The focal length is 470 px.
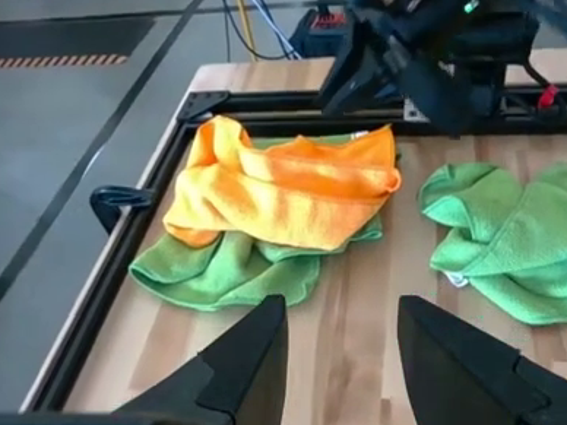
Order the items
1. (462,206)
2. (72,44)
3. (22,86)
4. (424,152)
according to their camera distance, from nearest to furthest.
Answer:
(462,206)
(424,152)
(22,86)
(72,44)

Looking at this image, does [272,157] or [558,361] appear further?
[272,157]

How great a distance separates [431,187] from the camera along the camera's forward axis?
50.1 cm

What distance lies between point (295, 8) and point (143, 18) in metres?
1.092

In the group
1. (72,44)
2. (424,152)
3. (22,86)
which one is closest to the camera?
(424,152)

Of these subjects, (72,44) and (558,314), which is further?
(72,44)

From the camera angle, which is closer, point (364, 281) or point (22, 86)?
point (364, 281)

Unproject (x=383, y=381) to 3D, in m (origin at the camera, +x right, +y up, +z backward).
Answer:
(0.082, -0.139, -0.379)

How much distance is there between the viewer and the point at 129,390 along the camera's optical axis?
0.414 m

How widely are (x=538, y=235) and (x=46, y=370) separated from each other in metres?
0.451

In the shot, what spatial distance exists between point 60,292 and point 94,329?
52.74 inches

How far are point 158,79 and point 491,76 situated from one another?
2.327 m

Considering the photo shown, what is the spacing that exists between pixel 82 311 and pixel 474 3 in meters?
0.427

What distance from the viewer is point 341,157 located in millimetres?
536

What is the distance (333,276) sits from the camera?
457 millimetres

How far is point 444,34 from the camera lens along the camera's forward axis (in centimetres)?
34.5

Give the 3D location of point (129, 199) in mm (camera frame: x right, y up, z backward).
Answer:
(-174, 14, -545)

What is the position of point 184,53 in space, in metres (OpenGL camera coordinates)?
(-0.556, 0.901, -2.744)

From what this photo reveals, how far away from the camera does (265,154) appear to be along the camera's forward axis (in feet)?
1.499

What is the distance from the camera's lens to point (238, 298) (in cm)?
43.3

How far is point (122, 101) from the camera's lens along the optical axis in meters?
2.492

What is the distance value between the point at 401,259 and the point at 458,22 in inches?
8.53

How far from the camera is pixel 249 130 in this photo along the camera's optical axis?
617 mm
